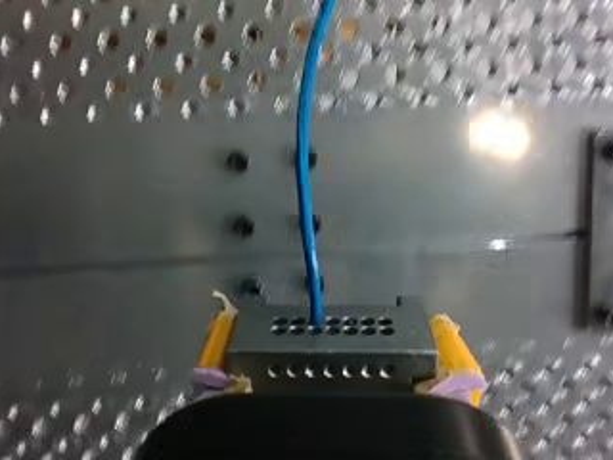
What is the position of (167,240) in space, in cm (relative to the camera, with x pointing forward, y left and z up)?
(24.6, 5.9, -0.5)

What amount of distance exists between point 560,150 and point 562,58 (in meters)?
0.039

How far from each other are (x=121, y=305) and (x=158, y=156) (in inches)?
2.61

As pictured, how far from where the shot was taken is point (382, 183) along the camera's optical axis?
24.4 cm

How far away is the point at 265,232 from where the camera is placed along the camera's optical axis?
247 millimetres

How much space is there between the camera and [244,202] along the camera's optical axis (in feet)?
0.803

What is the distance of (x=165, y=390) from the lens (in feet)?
0.847

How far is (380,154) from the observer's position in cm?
24.2

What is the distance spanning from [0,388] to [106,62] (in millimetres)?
147

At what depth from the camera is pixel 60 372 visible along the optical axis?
0.836 feet

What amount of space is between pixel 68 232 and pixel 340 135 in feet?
0.394

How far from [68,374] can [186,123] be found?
0.398 ft

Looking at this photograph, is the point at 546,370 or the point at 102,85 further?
the point at 546,370

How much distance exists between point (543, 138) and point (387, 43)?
0.078 m

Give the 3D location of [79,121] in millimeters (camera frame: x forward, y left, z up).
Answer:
(237, 91, 43)

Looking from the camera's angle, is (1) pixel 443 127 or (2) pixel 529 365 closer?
(1) pixel 443 127

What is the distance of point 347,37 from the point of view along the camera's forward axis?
239 millimetres

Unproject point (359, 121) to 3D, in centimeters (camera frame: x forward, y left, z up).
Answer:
(24.0, -2.2, 4.5)

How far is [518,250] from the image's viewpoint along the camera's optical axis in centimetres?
25.2

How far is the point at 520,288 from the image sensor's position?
255mm

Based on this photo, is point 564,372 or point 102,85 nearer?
point 102,85
